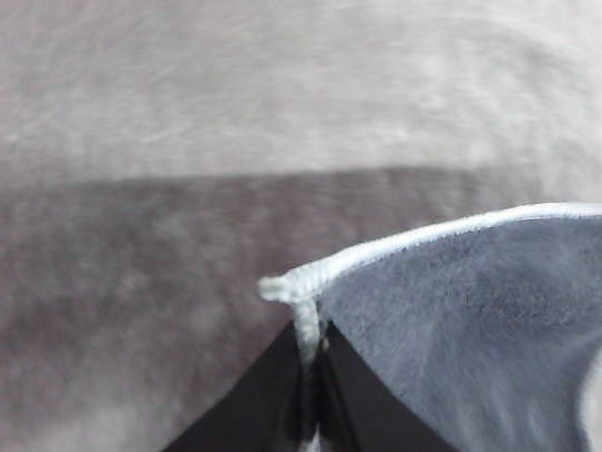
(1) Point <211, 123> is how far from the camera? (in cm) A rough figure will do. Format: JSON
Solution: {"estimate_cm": 17}
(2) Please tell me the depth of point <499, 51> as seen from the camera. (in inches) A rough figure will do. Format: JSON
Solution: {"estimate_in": 12}
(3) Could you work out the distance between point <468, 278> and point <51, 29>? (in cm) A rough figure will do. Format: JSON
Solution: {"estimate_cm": 18}
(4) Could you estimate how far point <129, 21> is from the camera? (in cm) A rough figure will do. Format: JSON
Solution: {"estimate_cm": 16}
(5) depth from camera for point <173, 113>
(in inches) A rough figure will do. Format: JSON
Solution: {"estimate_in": 6}
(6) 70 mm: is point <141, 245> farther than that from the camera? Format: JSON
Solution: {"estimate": true}
